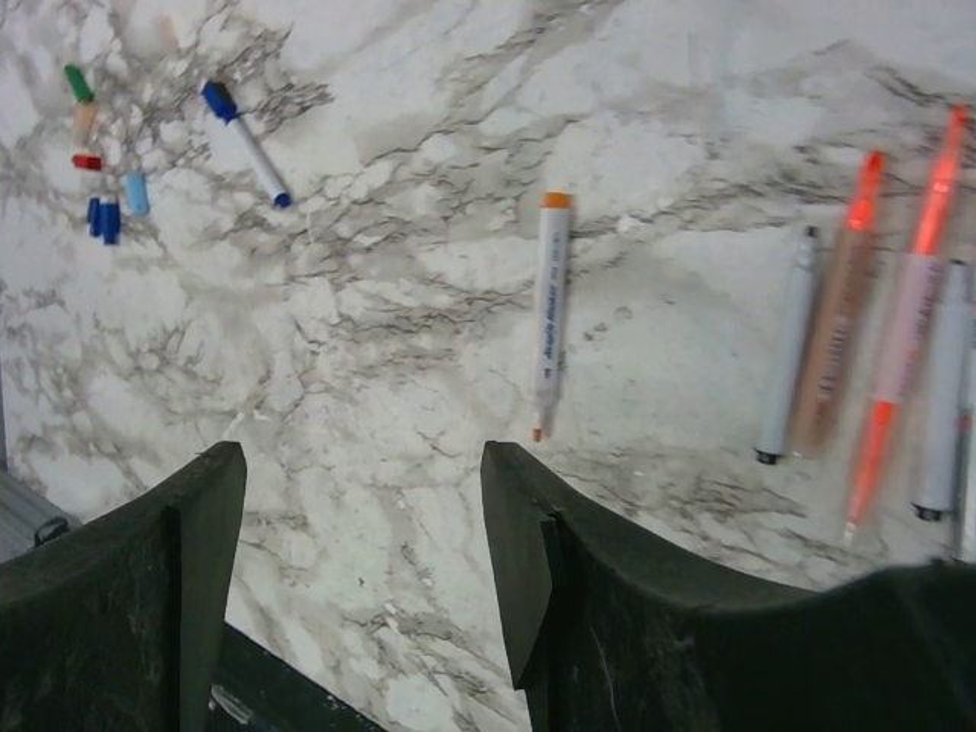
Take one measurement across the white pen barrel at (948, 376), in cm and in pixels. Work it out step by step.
Actual size ≈ 8.3 cm
Edges: (932, 519), (962, 263)
Apparent size = √((962 − 932)² + (519 − 263)²) = 258 px
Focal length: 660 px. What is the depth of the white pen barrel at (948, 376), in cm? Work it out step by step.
Distance = focal length × actual size / apparent size = 660 × 8.3 / 258 = 21.2 cm
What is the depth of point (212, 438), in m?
0.495
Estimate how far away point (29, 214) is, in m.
0.663
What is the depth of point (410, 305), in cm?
35.5
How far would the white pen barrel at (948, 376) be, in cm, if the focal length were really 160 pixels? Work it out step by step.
Distance = focal length × actual size / apparent size = 160 × 8.3 / 258 = 5.1 cm
